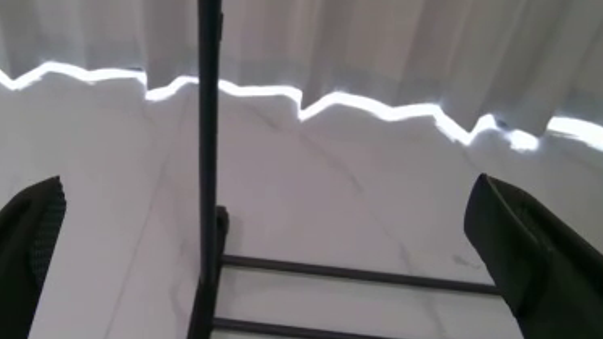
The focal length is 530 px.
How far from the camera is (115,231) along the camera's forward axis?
3.246ft

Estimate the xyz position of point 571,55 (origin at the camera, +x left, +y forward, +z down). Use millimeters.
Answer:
(-608, 1313, -256)

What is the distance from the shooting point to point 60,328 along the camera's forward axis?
32.16 inches

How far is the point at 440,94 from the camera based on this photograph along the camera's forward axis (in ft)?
4.630

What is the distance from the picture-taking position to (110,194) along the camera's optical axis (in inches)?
41.85

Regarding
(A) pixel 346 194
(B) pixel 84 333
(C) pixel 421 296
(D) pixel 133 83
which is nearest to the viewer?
(B) pixel 84 333

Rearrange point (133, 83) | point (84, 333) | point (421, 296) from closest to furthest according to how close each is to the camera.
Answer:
1. point (84, 333)
2. point (421, 296)
3. point (133, 83)

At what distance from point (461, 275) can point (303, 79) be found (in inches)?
23.73

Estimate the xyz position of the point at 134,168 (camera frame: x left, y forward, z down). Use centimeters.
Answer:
(37.1, 113.3, -0.2)

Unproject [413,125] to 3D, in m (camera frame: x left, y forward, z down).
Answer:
(-0.280, 1.411, -0.111)

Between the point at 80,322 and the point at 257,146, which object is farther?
the point at 257,146

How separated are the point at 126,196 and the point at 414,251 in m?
0.598

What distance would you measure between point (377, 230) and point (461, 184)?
0.843ft

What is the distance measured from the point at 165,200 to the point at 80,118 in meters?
0.365

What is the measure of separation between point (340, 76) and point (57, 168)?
0.725 metres

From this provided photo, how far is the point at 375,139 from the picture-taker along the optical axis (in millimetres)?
1340

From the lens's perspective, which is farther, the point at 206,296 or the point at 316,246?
the point at 316,246

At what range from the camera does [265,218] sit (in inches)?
42.49

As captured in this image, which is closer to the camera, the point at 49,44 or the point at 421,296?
the point at 421,296

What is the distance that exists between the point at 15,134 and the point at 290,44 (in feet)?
2.277

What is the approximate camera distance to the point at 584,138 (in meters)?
1.467

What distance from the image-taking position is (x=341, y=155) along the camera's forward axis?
50.20 inches

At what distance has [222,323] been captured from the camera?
2.837 feet
